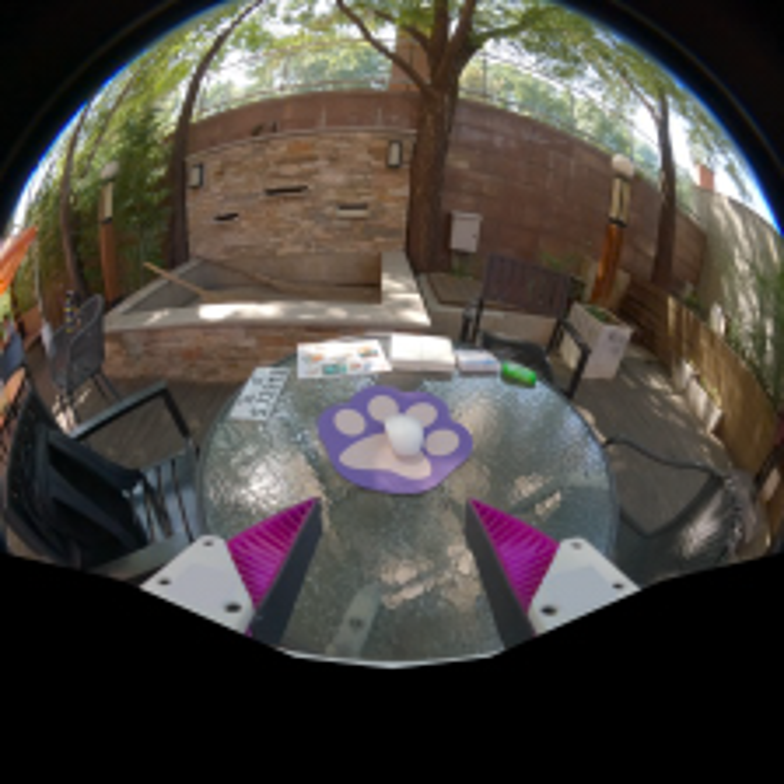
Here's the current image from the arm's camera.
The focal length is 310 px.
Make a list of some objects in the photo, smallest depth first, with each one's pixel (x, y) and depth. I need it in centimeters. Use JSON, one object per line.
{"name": "white ball", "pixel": [404, 432], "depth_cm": 48.9}
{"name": "purple paw-shaped mat", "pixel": [351, 435], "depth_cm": 53.0}
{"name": "green object", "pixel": [516, 372], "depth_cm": 71.0}
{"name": "white book", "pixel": [411, 351], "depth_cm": 72.3}
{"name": "white book", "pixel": [481, 362], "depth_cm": 73.0}
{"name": "black patio chair", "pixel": [505, 281], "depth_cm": 149.2}
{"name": "wooden planter box", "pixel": [607, 337], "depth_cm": 197.7}
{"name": "gray electrical box", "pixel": [463, 225], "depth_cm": 295.5}

